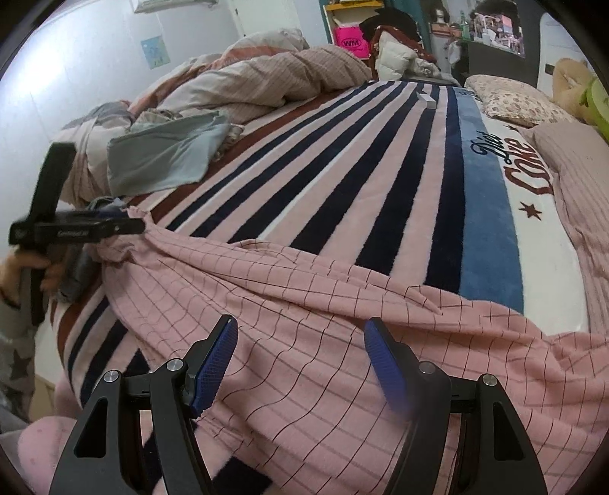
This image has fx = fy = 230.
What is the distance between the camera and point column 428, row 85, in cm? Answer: roughly 69.2 cm
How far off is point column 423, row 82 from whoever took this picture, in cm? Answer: roughly 110.5 cm
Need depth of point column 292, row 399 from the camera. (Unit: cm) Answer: roughly 11.1 cm
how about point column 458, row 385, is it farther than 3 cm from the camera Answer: yes
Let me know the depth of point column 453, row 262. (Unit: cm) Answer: roughly 17.2 cm
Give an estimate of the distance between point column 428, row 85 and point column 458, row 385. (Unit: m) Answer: roughly 1.140 m
